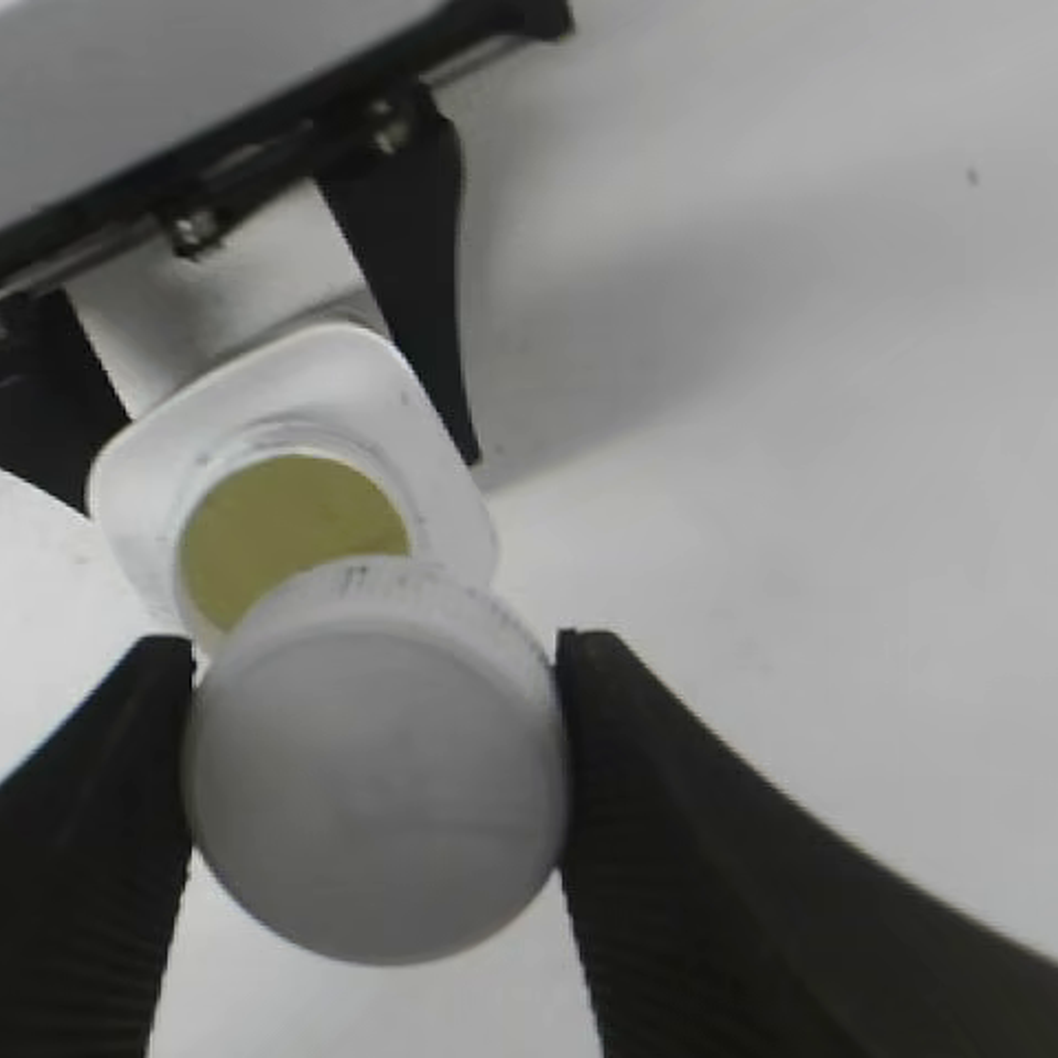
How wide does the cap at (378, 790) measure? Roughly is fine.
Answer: 4 cm.
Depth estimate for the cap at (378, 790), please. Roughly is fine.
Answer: 10 cm.
